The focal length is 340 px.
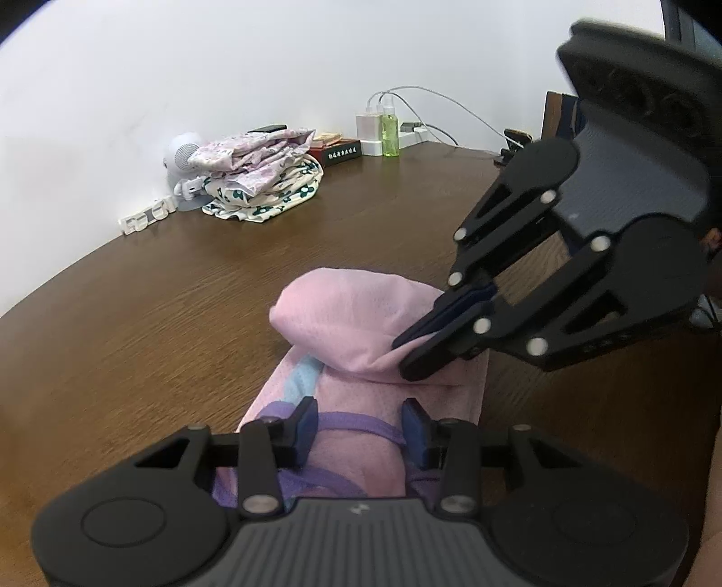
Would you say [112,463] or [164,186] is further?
[164,186]

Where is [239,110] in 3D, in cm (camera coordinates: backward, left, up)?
(-50.9, 23.0, 41.2)

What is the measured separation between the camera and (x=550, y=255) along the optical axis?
0.30 meters

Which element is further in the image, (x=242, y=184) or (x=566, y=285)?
(x=242, y=184)

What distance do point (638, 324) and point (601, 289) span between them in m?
0.02

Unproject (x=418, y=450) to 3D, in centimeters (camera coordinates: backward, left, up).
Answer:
(-11.2, -2.1, -4.4)

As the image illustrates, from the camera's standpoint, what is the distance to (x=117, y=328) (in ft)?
0.88

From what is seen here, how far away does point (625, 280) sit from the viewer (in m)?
0.10

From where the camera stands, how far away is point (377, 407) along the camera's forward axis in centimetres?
16.0

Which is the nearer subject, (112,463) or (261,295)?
(112,463)

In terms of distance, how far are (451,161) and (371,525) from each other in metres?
0.66

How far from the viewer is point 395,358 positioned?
160 millimetres

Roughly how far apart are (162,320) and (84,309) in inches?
6.28

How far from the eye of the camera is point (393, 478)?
139 millimetres

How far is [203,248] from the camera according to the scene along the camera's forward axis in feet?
1.22

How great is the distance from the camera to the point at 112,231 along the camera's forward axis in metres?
0.46

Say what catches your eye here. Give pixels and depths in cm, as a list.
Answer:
- small white fan [181, 156]: 43.2 cm
- green bottle [391, 131]: 59.1 cm
- brown wooden table [181, 294]: 29.9 cm
- pink garment [352, 316]: 17.0 cm

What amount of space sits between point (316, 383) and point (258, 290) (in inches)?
5.82
